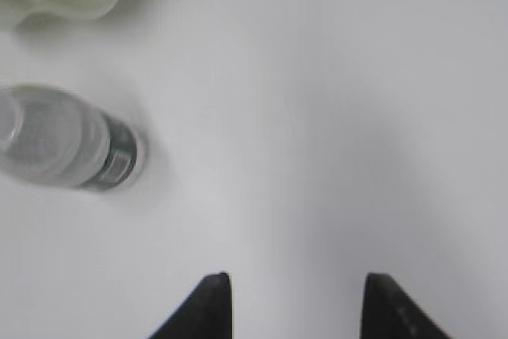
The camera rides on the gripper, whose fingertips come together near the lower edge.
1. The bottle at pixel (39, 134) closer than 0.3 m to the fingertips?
yes
